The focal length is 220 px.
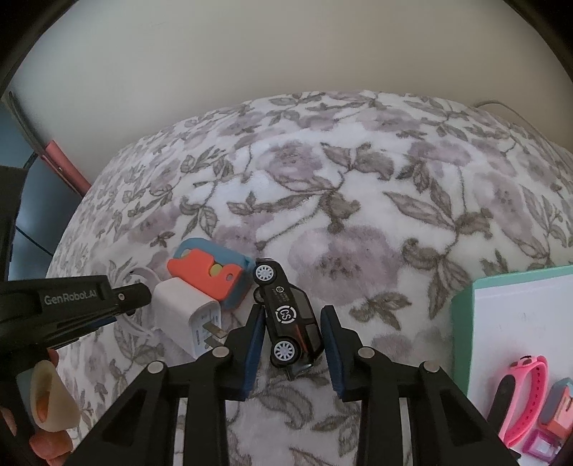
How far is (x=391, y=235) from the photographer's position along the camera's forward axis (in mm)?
141

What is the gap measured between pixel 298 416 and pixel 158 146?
1.646 ft

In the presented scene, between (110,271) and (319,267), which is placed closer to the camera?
(319,267)

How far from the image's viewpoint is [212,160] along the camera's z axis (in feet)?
0.833

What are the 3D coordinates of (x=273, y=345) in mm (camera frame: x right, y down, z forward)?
(-8, 43, 95)

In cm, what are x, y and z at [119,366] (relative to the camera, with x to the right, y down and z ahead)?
(-17.1, 11.4, 14.9)

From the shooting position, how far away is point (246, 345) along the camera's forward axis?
0.081 metres

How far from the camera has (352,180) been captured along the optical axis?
0.570ft

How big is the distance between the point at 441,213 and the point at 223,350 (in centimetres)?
16.8

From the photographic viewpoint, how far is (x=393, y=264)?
0.133 m

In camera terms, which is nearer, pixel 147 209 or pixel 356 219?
pixel 356 219

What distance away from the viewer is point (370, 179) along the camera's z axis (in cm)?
16.9

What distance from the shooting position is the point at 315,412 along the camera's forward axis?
0.341ft

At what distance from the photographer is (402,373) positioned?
6.3 cm

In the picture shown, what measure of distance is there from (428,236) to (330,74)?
1.038 ft

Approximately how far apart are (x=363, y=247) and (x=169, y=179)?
0.901ft

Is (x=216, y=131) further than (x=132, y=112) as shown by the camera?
No

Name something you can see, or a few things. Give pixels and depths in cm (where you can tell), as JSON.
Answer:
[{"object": "pink watch", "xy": [523, 398]}, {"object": "teal-edged white box", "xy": [519, 319]}, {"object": "charger plug", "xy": [188, 314], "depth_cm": 11.3}, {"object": "orange-and-blue toy", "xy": [211, 272], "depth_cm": 14.6}, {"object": "black toy car", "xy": [288, 319], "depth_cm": 10.3}, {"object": "pink bar", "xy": [66, 167]}]
